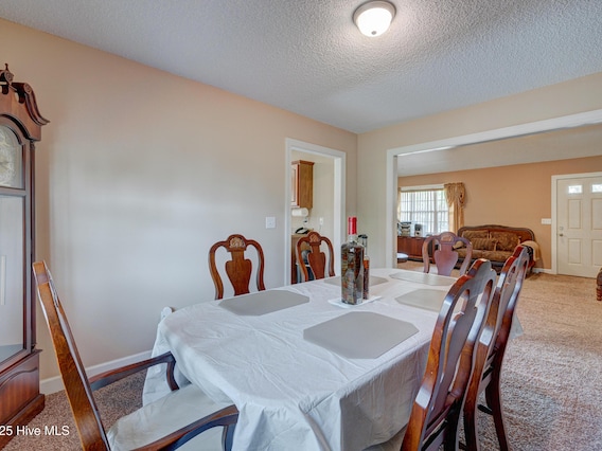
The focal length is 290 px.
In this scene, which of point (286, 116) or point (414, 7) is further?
point (286, 116)

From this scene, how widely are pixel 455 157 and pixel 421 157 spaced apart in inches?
30.0

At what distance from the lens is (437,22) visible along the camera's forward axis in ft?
5.74

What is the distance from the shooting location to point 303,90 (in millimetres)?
2782

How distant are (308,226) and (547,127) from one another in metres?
3.35

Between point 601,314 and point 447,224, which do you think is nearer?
point 601,314

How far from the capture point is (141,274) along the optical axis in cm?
239

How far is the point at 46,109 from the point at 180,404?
6.95 ft

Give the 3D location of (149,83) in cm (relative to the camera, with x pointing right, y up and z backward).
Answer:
(-123, 117, -241)

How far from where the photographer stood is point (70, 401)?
26.8 inches

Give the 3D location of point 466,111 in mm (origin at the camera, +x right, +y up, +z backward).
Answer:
(1827, 1250, -3060)

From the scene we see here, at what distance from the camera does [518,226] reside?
6489mm

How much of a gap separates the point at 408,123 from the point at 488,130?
3.09ft

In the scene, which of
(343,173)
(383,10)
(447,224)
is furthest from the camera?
(447,224)

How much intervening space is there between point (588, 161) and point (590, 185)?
0.51 m

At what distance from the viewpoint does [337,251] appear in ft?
13.5

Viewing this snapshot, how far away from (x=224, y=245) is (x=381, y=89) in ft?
6.73

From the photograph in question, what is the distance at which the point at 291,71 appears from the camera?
2.42 metres

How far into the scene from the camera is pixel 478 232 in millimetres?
6879

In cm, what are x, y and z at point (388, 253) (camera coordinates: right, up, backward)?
(119, -38, -382)

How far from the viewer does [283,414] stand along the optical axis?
73cm

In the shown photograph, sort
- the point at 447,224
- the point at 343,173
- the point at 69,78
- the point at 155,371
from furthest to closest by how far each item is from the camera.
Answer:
the point at 447,224
the point at 343,173
the point at 69,78
the point at 155,371

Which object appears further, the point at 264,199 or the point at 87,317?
the point at 264,199
